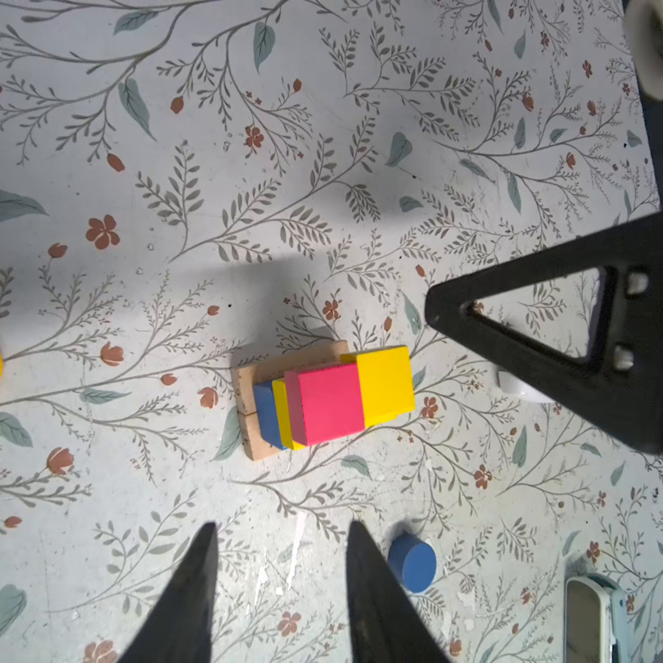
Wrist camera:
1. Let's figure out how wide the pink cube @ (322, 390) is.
~3.3 centimeters
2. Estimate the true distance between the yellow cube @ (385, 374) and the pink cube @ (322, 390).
~3.4 centimeters
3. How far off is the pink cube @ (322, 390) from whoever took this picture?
~15.9 centimeters
